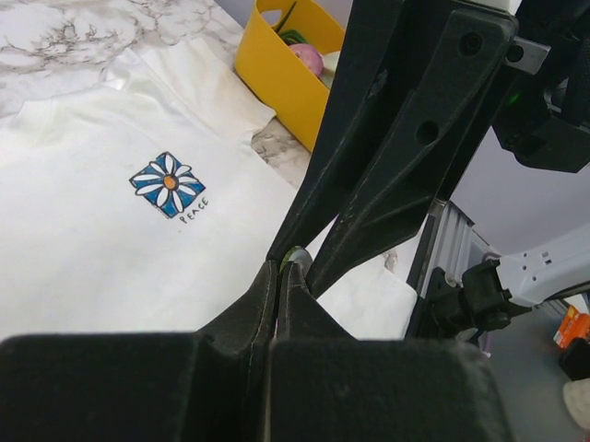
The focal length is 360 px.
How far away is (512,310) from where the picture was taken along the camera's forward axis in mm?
491

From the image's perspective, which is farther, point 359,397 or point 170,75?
point 170,75

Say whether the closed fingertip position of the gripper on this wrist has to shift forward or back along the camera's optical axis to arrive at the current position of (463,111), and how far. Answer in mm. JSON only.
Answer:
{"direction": "back", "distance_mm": 18}

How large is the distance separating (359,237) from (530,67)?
0.09 meters

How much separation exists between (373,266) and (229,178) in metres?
0.27

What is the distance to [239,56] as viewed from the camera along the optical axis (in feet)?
1.99

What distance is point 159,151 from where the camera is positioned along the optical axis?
0.47 m

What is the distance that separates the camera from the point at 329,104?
15.2cm

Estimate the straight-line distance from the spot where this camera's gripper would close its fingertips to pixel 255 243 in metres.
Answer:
0.34

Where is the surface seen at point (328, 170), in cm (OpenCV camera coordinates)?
(1.3, -2.2, 14.9)

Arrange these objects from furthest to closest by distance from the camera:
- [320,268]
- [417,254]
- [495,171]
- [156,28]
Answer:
[495,171] → [417,254] → [156,28] → [320,268]

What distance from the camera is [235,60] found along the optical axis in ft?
2.03

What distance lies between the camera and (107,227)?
15.10 inches

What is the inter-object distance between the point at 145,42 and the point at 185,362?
635 mm

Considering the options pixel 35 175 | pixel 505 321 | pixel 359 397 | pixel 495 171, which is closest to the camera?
pixel 359 397

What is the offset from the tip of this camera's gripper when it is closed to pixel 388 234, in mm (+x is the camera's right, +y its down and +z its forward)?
(50, -14, 22)

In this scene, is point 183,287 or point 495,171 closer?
point 183,287

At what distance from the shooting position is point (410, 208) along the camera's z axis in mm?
170

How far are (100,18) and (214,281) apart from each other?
43.1cm

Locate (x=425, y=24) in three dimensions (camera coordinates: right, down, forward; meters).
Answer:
(0.049, -0.077, 0.138)

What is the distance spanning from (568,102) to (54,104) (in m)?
0.46

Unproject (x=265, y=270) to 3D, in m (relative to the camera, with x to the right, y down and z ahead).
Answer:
(-0.011, 0.016, 0.132)

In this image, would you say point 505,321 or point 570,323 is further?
point 570,323

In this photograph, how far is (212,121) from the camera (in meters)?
0.54

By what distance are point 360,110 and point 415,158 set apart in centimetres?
3.0

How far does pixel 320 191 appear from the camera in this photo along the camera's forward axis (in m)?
0.15

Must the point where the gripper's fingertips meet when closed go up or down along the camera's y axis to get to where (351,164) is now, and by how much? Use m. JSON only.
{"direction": "up", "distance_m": 0.046}
